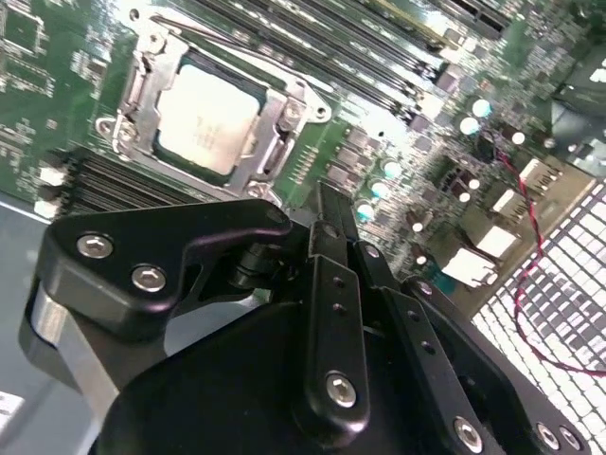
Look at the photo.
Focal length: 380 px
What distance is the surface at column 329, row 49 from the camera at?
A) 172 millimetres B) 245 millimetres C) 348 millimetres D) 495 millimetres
A) 172 millimetres
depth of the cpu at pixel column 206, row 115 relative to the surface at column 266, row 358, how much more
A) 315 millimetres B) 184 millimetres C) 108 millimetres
C) 108 millimetres
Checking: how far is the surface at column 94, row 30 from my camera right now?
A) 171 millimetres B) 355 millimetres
A) 171 millimetres
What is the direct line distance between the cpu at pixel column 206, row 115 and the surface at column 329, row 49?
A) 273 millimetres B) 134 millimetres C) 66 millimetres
C) 66 millimetres
